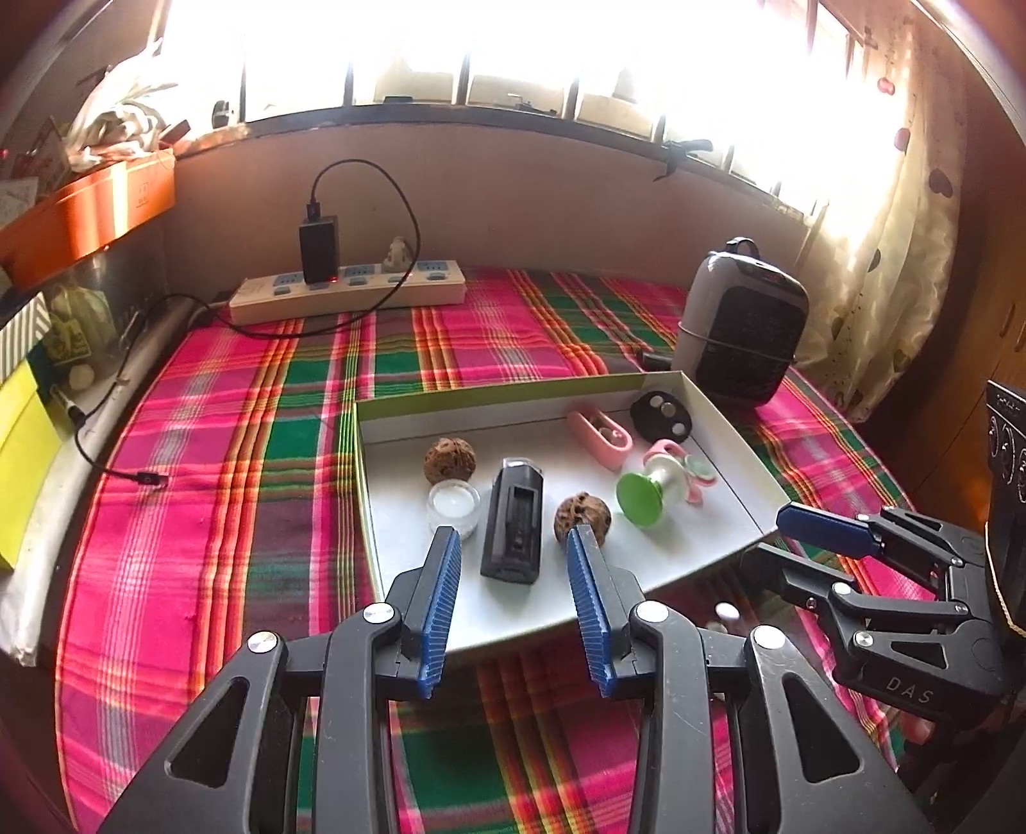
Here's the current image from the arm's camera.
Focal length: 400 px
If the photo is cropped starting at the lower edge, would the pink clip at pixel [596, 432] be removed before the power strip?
Yes.
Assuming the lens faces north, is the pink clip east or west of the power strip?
East.
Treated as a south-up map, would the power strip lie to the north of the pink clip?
No.
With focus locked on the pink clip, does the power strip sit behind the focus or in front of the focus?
Behind the focus.
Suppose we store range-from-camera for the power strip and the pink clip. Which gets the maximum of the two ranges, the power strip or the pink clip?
The power strip.
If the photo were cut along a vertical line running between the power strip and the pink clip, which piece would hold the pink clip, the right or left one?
Right.
